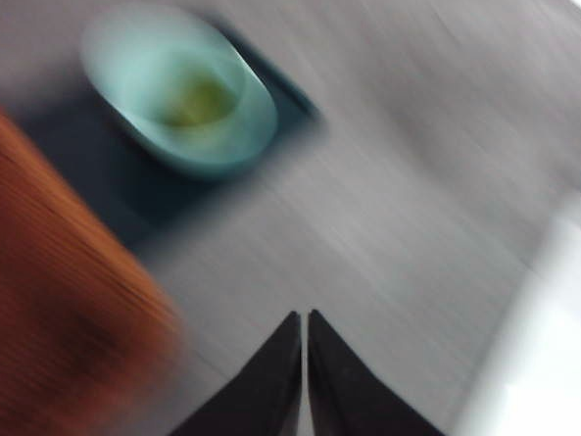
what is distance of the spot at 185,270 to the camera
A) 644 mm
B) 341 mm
B) 341 mm
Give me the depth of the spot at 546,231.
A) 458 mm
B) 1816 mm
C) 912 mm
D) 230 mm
A) 458 mm
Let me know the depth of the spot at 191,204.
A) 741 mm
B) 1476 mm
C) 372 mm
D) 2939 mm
C) 372 mm
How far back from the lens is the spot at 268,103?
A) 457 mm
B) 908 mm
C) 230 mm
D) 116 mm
A) 457 mm
